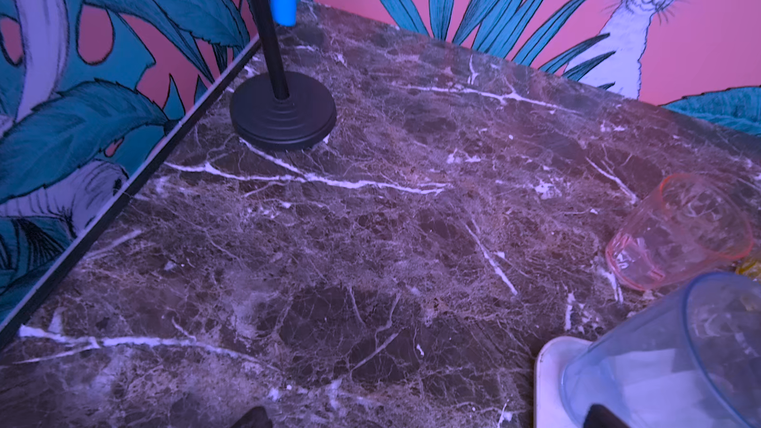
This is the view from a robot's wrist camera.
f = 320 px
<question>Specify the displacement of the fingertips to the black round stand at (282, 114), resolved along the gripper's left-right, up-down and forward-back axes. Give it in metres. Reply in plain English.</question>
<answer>To land the fingertips on the black round stand at (282, 114), translate the gripper 0.149 m left, 0.046 m up and 0.308 m forward.</answer>
